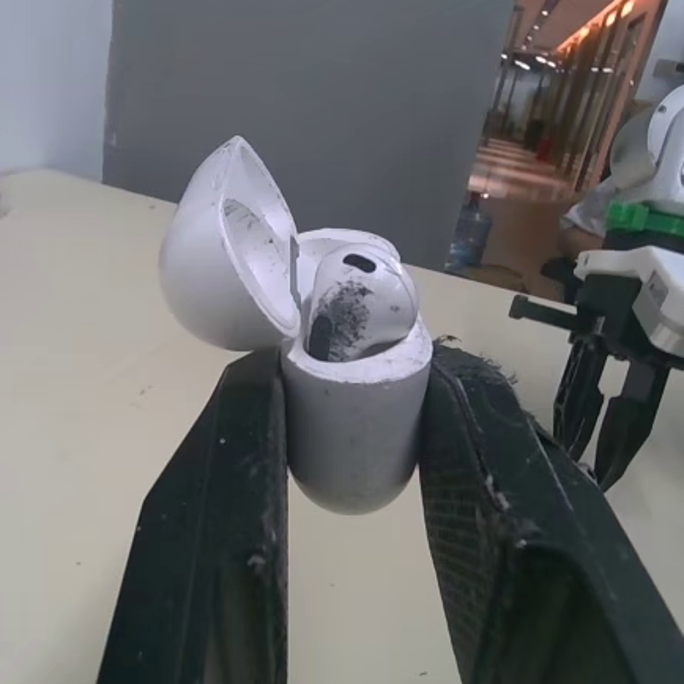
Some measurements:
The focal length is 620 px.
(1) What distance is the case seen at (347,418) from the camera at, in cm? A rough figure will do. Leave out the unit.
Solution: 8
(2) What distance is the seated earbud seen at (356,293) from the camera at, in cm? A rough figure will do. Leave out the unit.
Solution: 8
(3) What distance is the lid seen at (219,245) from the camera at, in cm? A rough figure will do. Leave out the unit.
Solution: 8
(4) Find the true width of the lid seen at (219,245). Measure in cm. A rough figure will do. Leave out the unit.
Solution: 2
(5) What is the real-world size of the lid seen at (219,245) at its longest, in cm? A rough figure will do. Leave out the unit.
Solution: 3
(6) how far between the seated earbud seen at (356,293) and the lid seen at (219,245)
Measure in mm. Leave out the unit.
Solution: 19
